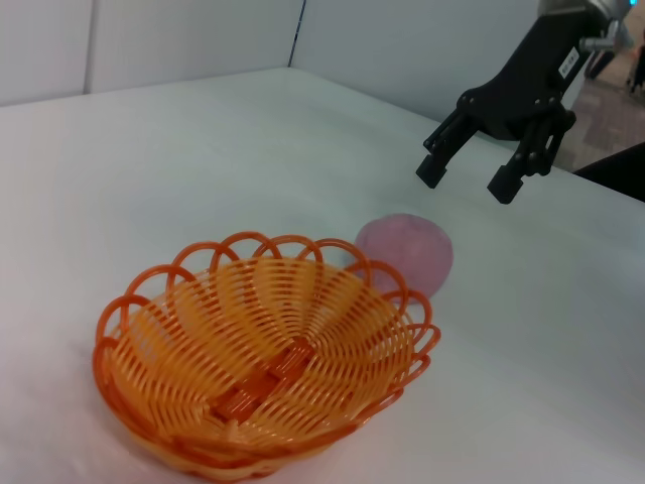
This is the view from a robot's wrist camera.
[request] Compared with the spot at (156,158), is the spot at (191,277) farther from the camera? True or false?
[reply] false
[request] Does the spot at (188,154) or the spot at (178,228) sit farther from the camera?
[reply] the spot at (188,154)
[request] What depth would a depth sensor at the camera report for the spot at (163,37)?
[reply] about 0.578 m
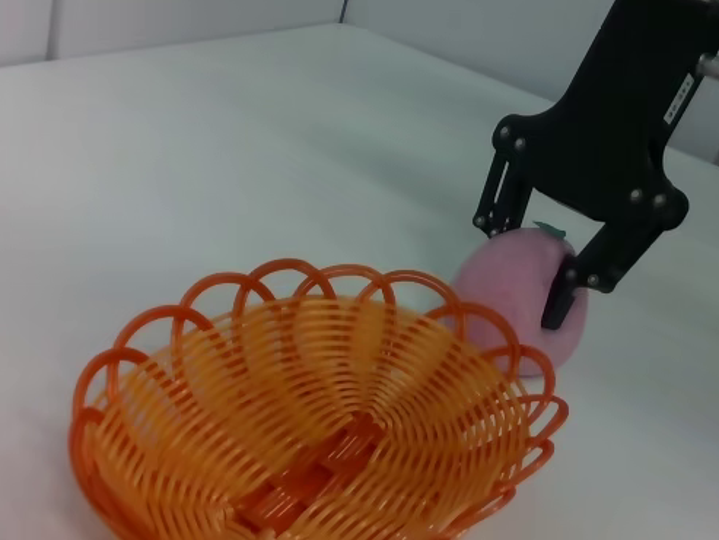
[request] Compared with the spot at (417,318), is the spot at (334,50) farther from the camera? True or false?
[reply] true
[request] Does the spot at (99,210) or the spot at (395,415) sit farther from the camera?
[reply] the spot at (99,210)
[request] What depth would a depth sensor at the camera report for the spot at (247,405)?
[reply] about 0.286 m
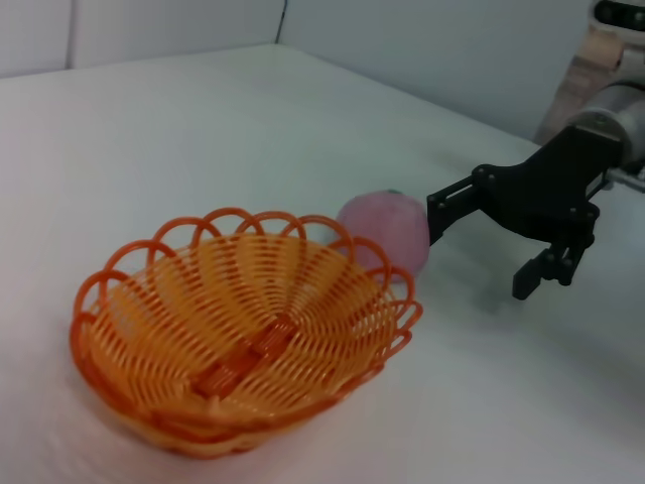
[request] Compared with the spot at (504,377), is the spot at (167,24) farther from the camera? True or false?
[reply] true
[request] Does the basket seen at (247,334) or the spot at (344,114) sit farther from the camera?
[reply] the spot at (344,114)
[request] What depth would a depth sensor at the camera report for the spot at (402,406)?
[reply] about 0.283 m
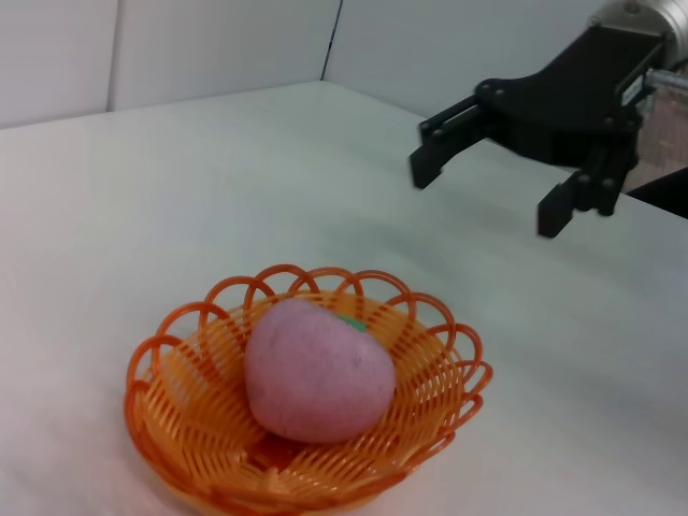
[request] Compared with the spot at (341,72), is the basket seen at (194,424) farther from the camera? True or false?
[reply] false
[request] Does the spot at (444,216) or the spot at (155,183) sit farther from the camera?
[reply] the spot at (444,216)
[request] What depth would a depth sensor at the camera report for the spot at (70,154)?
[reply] about 0.454 m
